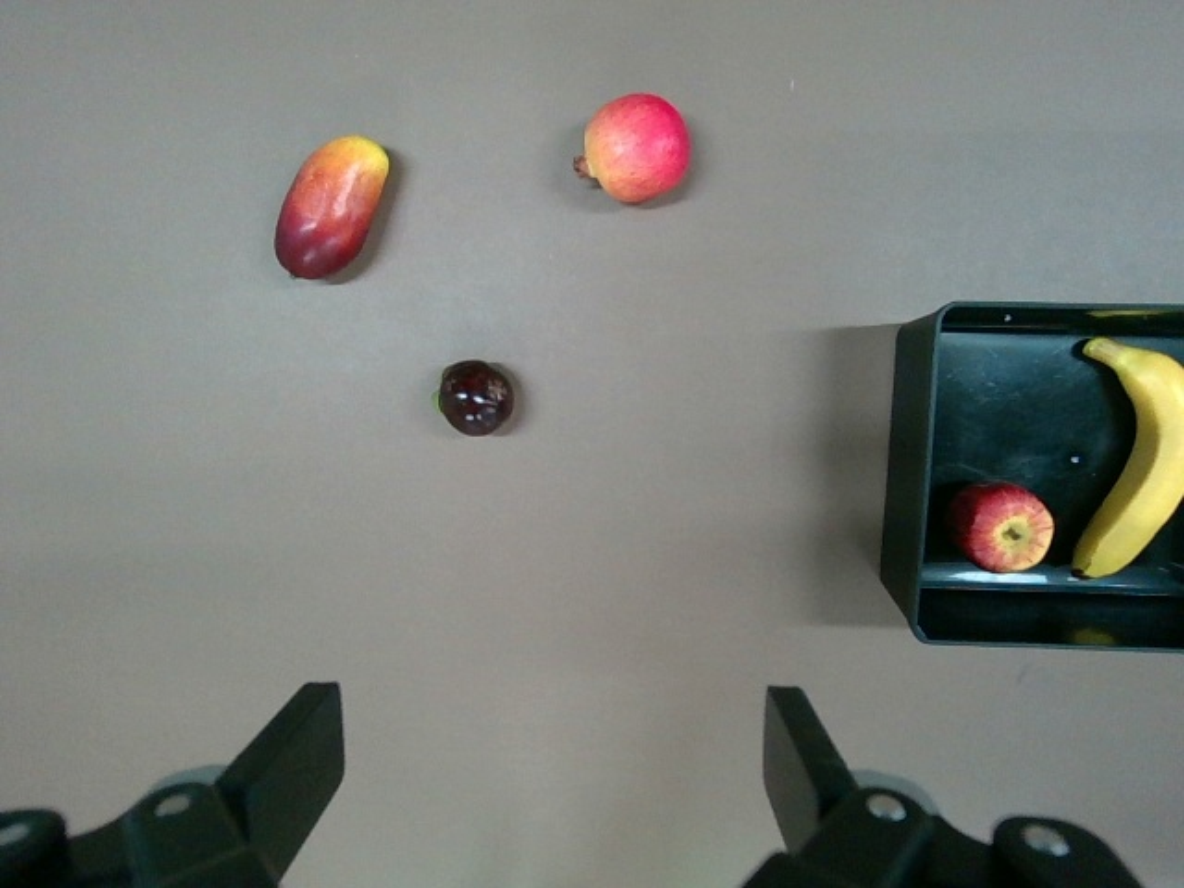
With axes x right, y down, z forward, give the vector in centimetres that goes from the camera to the red apple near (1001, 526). [30.2, 5.6, 53.3]
From the gripper camera's point of view, where exactly is the pomegranate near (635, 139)? Please answer with x, y, z in centimetres using the axes x right, y down, z forward. [2.7, -22.3, 50.9]
What would the coordinates of the banana be in the camera's reference frame (x right, y down, z forward), in centimetres? [42.3, 3.3, 55.0]
